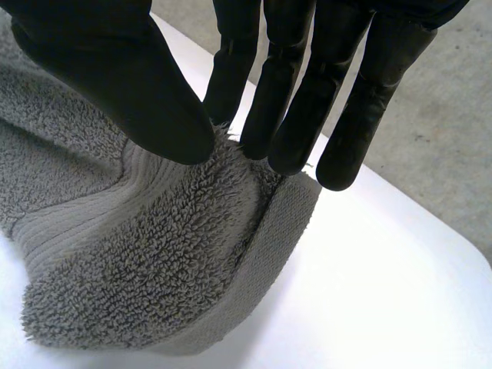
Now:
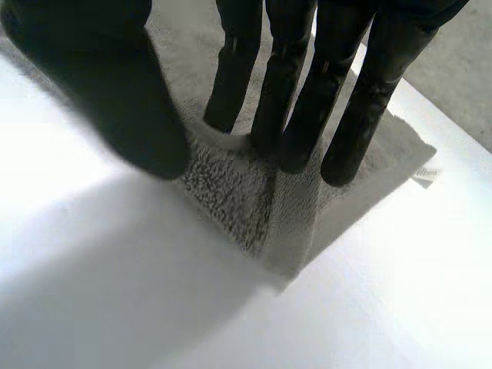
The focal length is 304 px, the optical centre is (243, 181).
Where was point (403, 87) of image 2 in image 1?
hidden
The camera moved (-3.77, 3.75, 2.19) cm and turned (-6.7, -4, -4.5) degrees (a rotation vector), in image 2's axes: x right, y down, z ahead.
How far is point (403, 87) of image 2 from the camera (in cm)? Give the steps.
Same point in image 1: hidden, so can't triangulate
Depth by eye ≈ 56.1 cm
